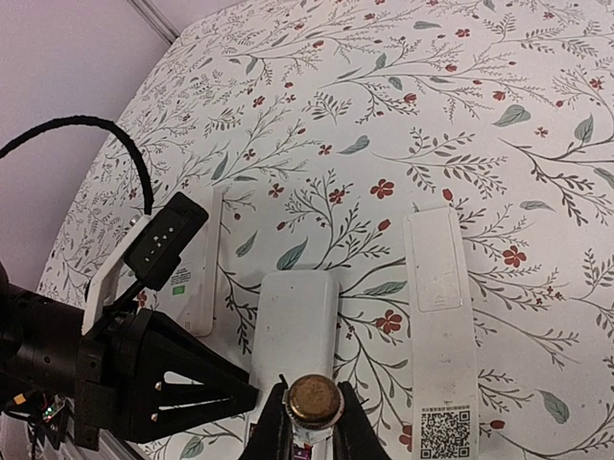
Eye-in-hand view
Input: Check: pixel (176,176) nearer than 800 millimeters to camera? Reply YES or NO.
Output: YES
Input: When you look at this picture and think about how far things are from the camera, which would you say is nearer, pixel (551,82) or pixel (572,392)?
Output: Pixel (572,392)
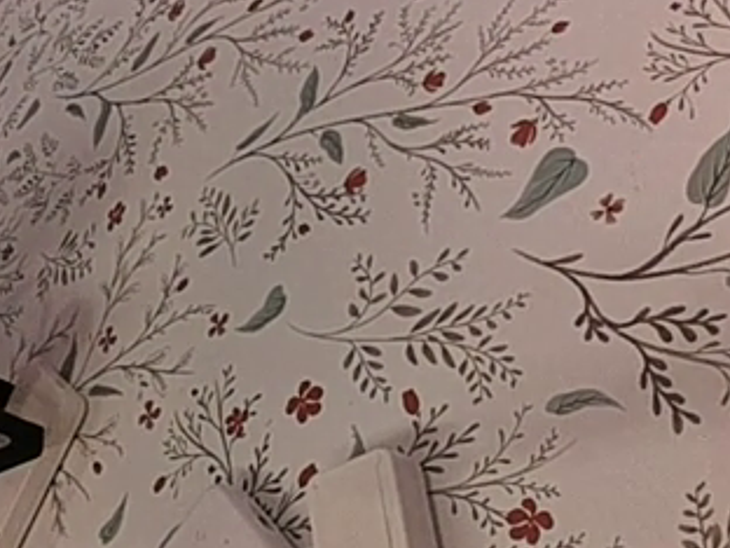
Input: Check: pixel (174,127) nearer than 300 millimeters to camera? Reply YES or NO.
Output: NO
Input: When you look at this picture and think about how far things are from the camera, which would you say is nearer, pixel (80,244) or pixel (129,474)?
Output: Pixel (129,474)
